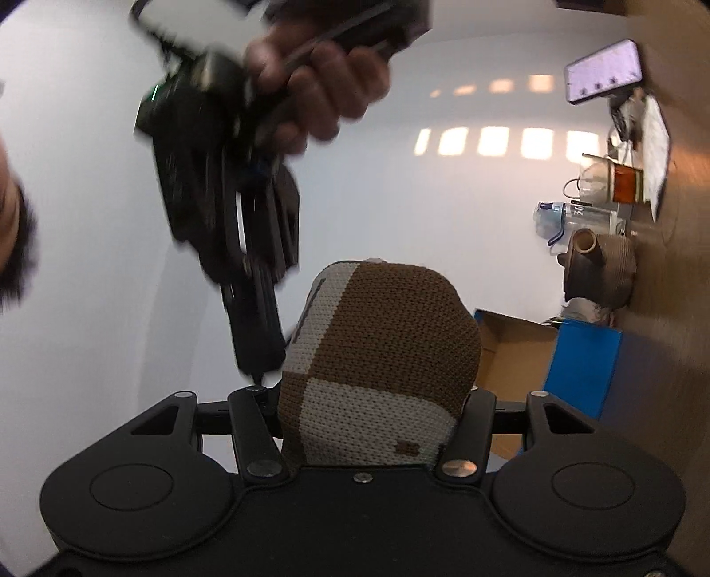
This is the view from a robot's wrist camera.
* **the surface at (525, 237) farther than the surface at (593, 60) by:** 21.6 inches.
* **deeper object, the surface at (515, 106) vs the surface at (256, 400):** The surface at (515, 106).
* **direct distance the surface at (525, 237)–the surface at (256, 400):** 34.9 inches.
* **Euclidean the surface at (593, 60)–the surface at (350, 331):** 18.9 inches.
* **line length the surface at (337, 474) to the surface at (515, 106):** 46.6 inches.
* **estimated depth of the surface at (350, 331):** 3.4 inches.
